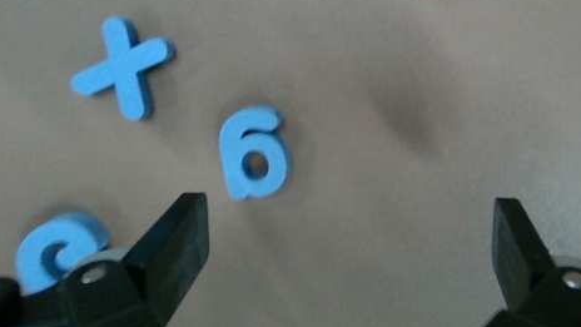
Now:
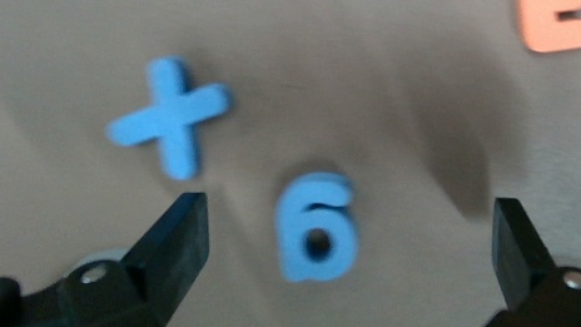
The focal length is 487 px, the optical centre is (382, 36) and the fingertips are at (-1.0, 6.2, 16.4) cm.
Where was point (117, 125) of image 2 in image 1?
[78, 79]
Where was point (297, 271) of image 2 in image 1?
[239, 189]
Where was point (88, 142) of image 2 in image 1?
[54, 96]
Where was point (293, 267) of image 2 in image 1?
[236, 187]
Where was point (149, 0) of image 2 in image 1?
out of view
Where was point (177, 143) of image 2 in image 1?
[129, 89]
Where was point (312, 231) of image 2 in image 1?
[249, 153]
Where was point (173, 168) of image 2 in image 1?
[128, 110]
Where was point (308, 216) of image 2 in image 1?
[245, 141]
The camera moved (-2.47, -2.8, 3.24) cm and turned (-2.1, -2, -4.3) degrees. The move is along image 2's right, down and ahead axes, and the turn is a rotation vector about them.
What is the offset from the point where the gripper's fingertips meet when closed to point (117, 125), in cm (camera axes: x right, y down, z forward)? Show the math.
In image 1: (78, 79)
Lens distortion: small
Without the rotation = (78, 79) rotated by (2.1, 2, 4.3) degrees = (100, 39)
Disparity in y = 39 - 125 = -86 px
Pixels from centre = 39 - 36 = 3 px
Depth = (focal length * move down - pixels from centre * move ahead) / disparity = (487 * (-2.8) - 3 * 3.24) / (-86) = (-1363.6 - 9.72) / (-86) = -1373.32 / (-86) = 16.0 cm
Right of the camera = (x - centre x) * depth / focal length = (117 - 382) * 16.0 / 487 = -8.7 cm
Down from the camera = (y - centre y) * depth / focal length = (125 - 36) * 16.0 / 487 = 2.9 cm
Offset = (right, down, depth) - fingertips = (-8.7, 2.9, 16.0) - (-1.0, 6.2, 16.4) = (-7.7, -3.3, -0.4) cm
Between the fingers? no
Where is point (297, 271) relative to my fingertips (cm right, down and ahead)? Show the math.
In image 1: (239, 189)
Lens distortion: small
Without the rotation = (239, 189) rotated by (2.1, 2, 4.3) degrees = (248, 158)
Disparity in y = 158 - 271 = -113 px
Pixels from centre = 158 - 36 = 122 px
Depth = (focal length * move down - pixels from centre * move ahead) / disparity = (487 * (-2.8) - 122 * 3.24) / (-113) = (-1363.6 - 395.28) / (-113) = -1758.88 / (-113) = 15.6 cm
Right of the camera = (x - centre x) * depth / focal length = (297 - 382) * 15.6 / 487 = -2.7 cm
Down from the camera = (y - centre y) * depth / focal length = (271 - 36) * 15.6 / 487 = 7.5 cm
Offset = (right, down, depth) - fingertips = (-2.7, 7.5, 15.6) - (-1.0, 6.2, 16.4) = (-1.7, 1.3, -0.8) cm
Between the fingers? maybe
